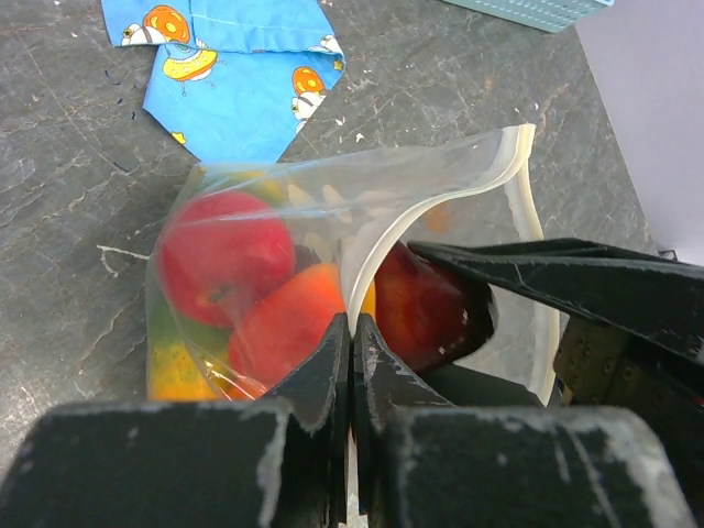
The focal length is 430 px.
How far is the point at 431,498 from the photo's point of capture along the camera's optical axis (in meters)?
0.029

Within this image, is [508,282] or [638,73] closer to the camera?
[508,282]

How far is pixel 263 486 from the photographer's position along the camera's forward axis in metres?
0.031

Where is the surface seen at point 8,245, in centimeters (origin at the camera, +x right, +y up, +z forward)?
(-22.7, 1.1, 27.5)

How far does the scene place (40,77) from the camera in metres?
0.297

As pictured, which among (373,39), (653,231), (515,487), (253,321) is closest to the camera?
(515,487)

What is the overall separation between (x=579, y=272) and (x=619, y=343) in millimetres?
37

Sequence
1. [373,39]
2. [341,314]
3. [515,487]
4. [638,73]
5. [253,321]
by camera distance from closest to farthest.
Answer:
[515,487], [341,314], [253,321], [373,39], [638,73]

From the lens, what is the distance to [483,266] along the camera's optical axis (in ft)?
0.515

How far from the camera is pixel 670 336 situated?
0.106 metres

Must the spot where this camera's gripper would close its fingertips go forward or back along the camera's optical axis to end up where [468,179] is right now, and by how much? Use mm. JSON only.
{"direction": "forward", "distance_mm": 26}

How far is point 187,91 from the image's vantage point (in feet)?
1.130

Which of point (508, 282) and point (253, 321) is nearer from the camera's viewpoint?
point (508, 282)

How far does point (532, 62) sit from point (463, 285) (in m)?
0.574

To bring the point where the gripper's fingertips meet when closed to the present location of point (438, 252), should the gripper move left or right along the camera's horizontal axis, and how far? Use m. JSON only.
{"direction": "right", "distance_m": 0.034}

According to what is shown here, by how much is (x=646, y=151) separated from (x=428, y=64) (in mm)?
451

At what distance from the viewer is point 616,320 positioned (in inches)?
4.73

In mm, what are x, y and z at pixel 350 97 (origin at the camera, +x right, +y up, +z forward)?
(-9, 168, 434)

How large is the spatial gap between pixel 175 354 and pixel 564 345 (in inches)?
8.65

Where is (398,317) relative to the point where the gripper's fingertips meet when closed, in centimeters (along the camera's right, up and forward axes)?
(1.8, -0.2, 2.1)

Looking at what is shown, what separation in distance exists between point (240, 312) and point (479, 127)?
0.418m

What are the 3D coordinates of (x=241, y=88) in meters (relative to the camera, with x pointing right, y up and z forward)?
(-0.102, 0.151, 0.369)

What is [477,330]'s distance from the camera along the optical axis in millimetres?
167

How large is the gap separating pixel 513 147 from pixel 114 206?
275mm

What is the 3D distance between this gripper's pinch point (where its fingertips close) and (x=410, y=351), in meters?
0.035

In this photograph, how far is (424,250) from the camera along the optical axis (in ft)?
0.578

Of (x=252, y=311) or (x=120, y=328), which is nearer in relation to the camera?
(x=252, y=311)
